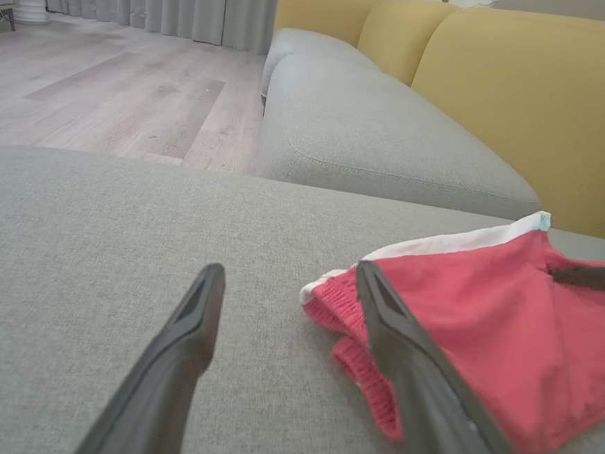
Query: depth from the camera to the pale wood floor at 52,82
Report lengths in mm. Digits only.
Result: 1572
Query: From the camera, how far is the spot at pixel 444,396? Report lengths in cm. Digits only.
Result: 6.3
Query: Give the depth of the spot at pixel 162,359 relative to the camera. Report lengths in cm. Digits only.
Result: 7.0
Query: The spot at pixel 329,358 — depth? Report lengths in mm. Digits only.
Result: 204
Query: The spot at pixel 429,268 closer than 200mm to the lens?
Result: No.
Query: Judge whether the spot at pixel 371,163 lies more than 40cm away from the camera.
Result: Yes.
